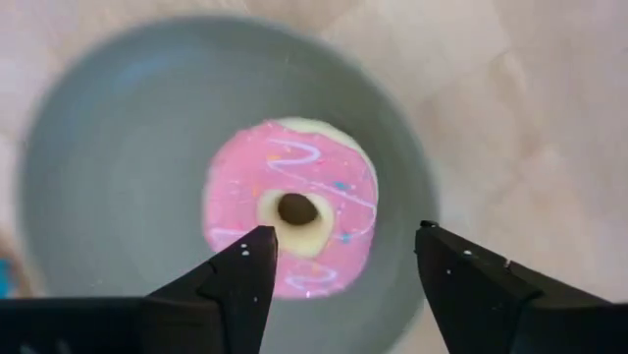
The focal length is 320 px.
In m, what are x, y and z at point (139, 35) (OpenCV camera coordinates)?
(-0.079, -0.064, 0.142)

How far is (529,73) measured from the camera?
140 millimetres

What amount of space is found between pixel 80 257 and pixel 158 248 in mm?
44

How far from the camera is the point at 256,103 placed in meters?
0.146

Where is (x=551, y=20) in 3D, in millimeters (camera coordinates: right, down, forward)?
(101, -67, 134)

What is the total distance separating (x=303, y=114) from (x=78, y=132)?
0.111 m

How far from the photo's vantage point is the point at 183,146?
153mm

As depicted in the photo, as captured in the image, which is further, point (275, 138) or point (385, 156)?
point (385, 156)

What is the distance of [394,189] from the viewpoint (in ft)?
0.499

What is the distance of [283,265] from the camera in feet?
0.457

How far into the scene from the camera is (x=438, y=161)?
153 millimetres

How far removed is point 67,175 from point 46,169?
0.038ft

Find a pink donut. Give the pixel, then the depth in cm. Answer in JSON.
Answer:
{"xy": [292, 206], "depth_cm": 14.3}

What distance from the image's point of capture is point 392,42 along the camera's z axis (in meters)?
0.139

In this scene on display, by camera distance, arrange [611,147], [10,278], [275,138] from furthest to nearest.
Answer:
[10,278]
[611,147]
[275,138]

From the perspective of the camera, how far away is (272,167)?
0.424 feet

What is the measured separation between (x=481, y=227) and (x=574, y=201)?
4.6 cm
